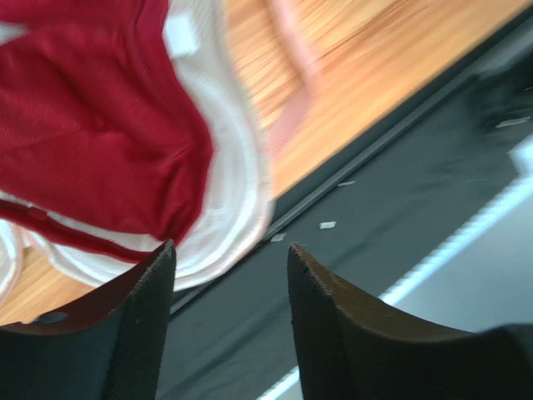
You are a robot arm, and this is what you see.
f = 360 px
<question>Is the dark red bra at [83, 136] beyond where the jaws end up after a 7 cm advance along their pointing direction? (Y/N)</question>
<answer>Y.</answer>
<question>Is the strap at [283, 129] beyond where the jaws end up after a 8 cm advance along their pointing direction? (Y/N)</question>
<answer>Y.</answer>
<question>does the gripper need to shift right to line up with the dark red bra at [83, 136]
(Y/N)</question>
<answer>N.</answer>
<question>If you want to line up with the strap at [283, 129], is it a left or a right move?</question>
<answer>Looks like right.</answer>
